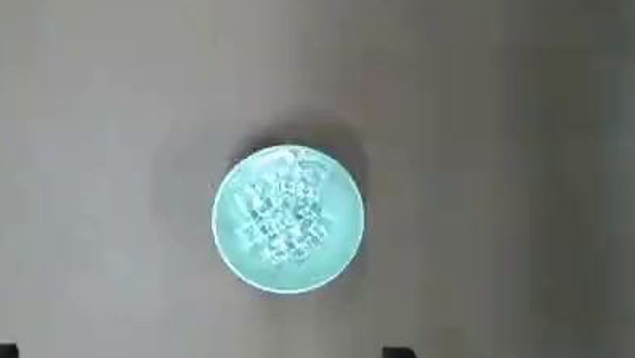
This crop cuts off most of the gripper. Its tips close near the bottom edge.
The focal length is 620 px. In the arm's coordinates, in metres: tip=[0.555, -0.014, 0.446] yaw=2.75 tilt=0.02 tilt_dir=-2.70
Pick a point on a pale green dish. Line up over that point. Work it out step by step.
Pale green dish: pixel (289, 214)
Where the gripper would land: (230, 155)
Offset right in the image ≈ 0.056 m
Offset up in the image ≈ -0.055 m
Image right, in the arm's axes = (cos(yaw), sin(yaw)) = (cos(2.75), sin(2.75)) = (-0.924, 0.382)
Image up, in the arm's axes = (-sin(yaw), cos(yaw)) = (-0.382, -0.924)
Move = offset right * image right + offset up * image up = 0.056 * (-0.924, 0.382) + (-0.055) * (-0.382, -0.924) = (-0.031, 0.072) m
New position = tip + move = (0.555, -0.014) + (-0.031, 0.072) = (0.524, 0.058) m
Distance to move = sqrt((-0.031)^2 + 0.072^2) = 0.078 m
Lined up before the move (within 0.02 m)? 0.078 >= 0.02, so no
